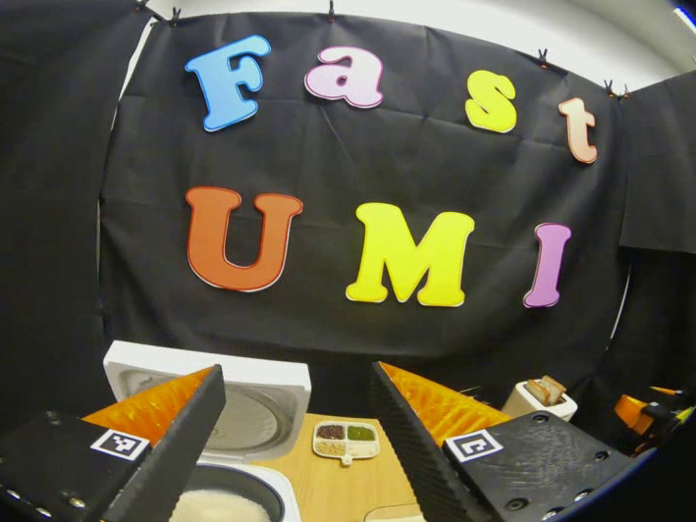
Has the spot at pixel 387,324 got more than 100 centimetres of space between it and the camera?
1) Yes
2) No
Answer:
2
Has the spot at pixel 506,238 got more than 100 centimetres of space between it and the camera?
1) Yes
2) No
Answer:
2
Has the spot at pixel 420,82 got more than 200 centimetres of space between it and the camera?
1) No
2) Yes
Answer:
1
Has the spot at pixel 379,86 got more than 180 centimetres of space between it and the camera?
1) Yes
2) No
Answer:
2
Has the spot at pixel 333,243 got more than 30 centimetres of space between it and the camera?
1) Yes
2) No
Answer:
1
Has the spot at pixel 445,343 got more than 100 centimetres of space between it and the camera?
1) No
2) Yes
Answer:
1
